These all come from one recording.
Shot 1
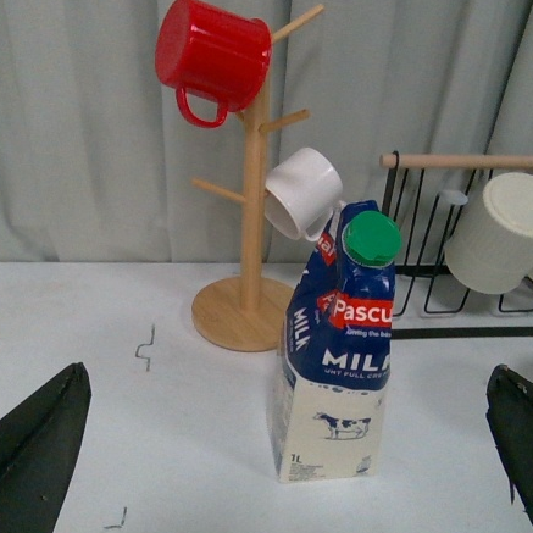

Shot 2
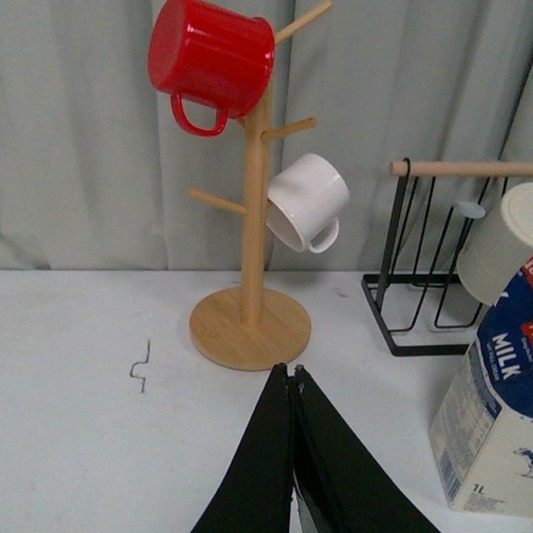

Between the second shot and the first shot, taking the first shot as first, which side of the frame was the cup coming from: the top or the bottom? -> The top
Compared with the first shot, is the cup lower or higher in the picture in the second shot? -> Lower
